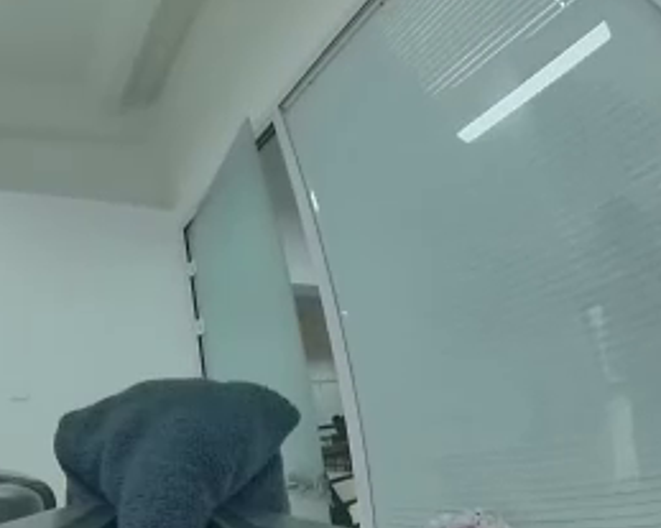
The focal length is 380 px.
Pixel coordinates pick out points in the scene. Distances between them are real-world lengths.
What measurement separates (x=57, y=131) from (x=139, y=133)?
522 mm

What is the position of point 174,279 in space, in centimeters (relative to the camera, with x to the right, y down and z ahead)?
(-79.4, 7.2, 190.5)

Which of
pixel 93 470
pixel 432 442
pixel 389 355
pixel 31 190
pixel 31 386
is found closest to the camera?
pixel 93 470

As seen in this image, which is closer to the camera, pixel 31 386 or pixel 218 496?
pixel 218 496

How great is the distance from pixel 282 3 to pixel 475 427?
158.6 centimetres

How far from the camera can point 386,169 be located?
113.9 cm

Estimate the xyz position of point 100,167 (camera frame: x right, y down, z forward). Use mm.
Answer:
(-1250, -599, 1910)

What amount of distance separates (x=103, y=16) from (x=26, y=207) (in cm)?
119.7

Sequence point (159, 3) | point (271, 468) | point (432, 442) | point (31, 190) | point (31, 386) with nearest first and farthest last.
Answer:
point (271, 468) < point (432, 442) < point (31, 386) < point (31, 190) < point (159, 3)

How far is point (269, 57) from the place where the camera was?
4.993ft

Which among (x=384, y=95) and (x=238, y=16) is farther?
(x=238, y=16)

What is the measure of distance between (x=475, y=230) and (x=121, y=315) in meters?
1.512

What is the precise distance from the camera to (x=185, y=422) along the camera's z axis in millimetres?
95

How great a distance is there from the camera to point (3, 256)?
1.344 meters

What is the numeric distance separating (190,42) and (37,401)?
2.174 m

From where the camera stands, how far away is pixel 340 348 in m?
1.199

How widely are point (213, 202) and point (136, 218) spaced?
0.523 metres

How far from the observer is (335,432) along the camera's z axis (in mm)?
1255

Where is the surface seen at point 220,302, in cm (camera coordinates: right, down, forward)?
(-46.8, 16.6, 165.0)

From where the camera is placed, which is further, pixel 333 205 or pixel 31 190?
pixel 31 190

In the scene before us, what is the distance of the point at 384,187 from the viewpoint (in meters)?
1.142

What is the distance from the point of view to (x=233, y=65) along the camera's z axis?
172.3cm

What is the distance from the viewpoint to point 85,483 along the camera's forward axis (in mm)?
79
